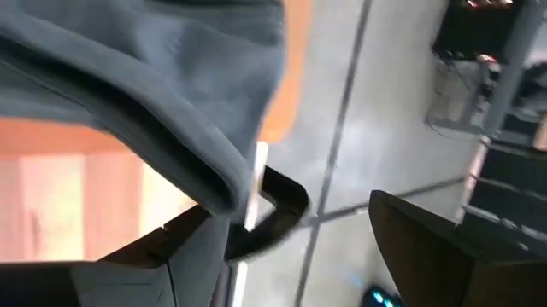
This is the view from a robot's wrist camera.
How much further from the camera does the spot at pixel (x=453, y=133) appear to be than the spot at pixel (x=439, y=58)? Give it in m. around 0.41 meters
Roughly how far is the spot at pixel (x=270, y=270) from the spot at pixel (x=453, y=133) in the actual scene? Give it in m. around 2.27 meters
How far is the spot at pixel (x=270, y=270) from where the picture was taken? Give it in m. around 1.75 meters
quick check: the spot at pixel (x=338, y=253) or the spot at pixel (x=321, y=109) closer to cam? the spot at pixel (x=321, y=109)
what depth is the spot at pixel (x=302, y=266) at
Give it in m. around 1.97 meters
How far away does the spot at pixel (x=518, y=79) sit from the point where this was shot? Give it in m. around 2.07 meters
